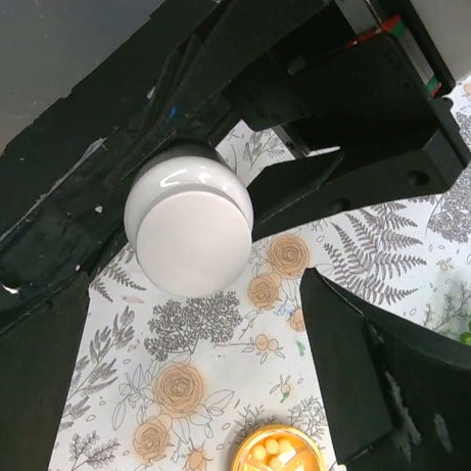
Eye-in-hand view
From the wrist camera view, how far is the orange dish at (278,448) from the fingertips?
approximately 227mm
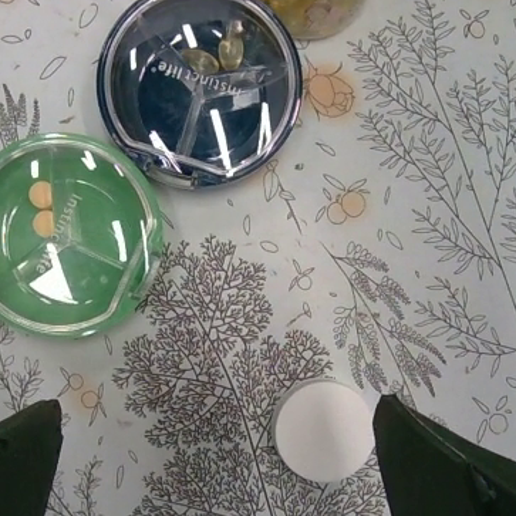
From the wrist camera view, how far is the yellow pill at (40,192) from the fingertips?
approximately 117mm
